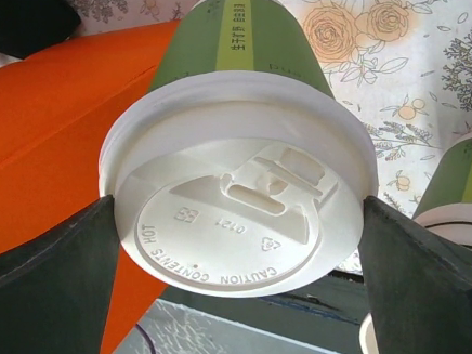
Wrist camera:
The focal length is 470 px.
How wide must the gripper open to fit around the white lid at pixel (238, 166)? Reply in plain English.
Looks like 0.082 m.
Please tell me the depth of the white lid at pixel (238, 166) as seen from the camera. Reply in plain English.
I'd estimate 0.125 m.
